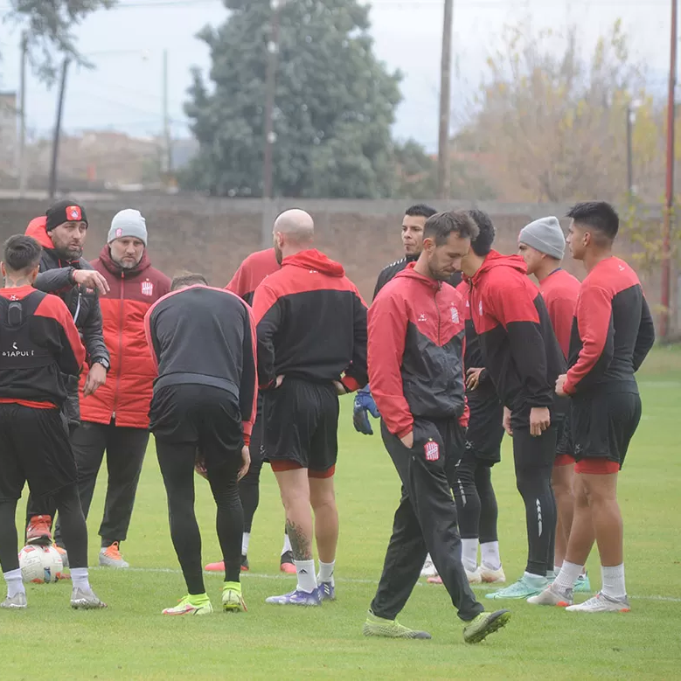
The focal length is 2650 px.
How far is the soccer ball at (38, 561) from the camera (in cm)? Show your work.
Endpoints: (19, 563), (63, 563)
Physical size ≈ 29.5 cm
Size in the image = 63 - 19 = 44 px
Distance from the camera = focal length × physical size / size in the image = 2650 × 29.5 / 44 = 1776.7 cm
